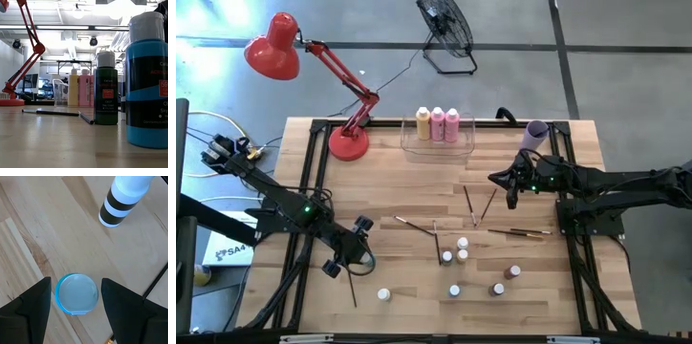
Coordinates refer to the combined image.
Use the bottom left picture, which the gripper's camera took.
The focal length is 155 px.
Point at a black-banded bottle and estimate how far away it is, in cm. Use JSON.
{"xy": [122, 200], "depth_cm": 15.3}
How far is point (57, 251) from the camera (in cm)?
20.9
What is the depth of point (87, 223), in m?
0.22
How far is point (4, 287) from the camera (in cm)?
20.0
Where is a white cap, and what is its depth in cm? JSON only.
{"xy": [75, 294], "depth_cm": 9.9}
